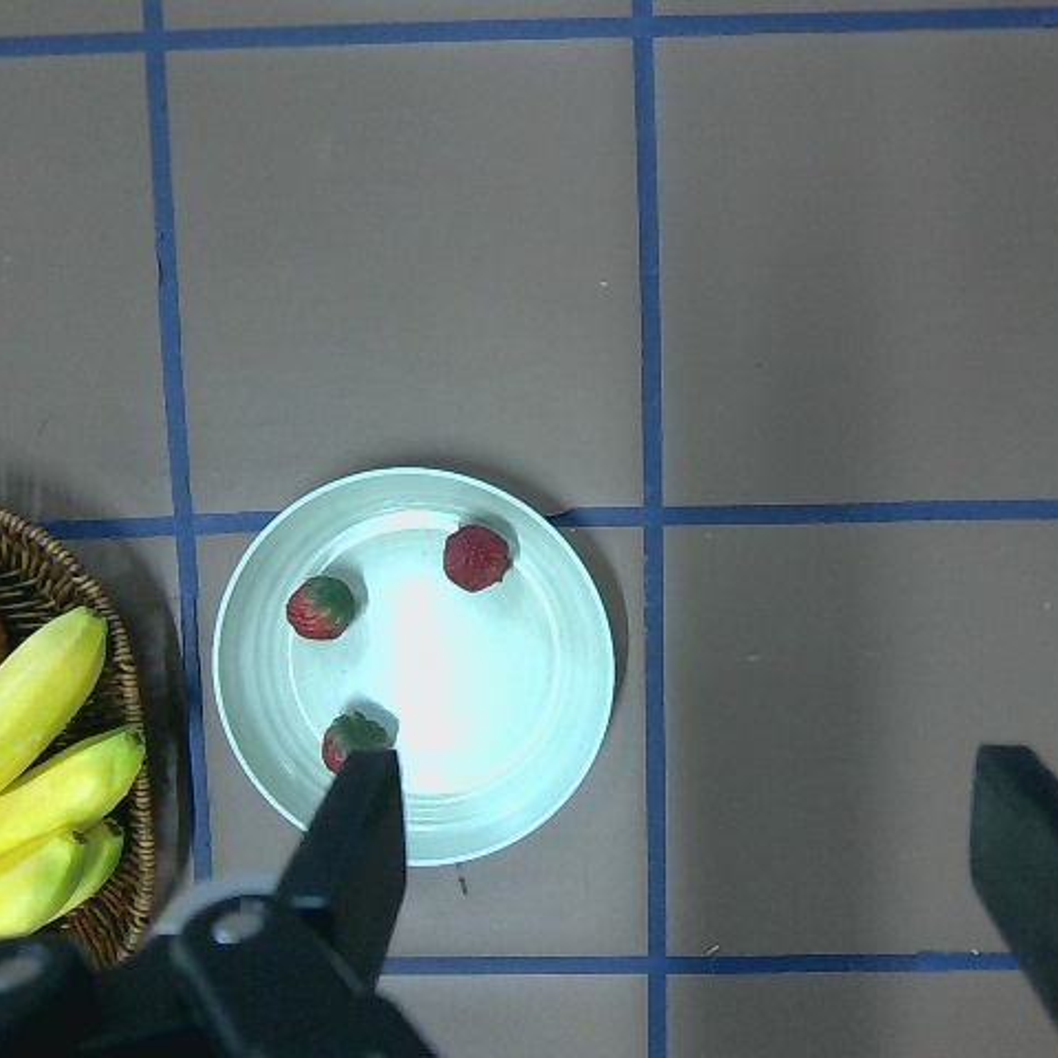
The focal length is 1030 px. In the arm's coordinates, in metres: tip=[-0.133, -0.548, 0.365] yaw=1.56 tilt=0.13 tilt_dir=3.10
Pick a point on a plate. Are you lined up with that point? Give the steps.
Plate: at (494, 717)
Where the gripper would land: (650, 546)
Offset right in the image ~ -0.081 m
Offset up in the image ~ -0.086 m
Image right, in the arm's axes = (cos(yaw), sin(yaw)) = (cos(1.56), sin(1.56)) = (0.011, 1.000)
Image up, in the arm's axes = (-sin(yaw), cos(yaw)) = (-1.000, 0.011)
Move = offset right * image right + offset up * image up = -0.081 * (0.011, 1.000) + (-0.086) * (-1.000, 0.011) = (0.085, -0.082) m
Target = tip + move = (-0.133, -0.548) + (0.085, -0.082) = (-0.048, -0.630) m
Length of the move = sqrt(0.085**2 + (-0.082)**2) = 0.118 m
Lined up (within 0.02 m)? 0.118 >= 0.02, so no
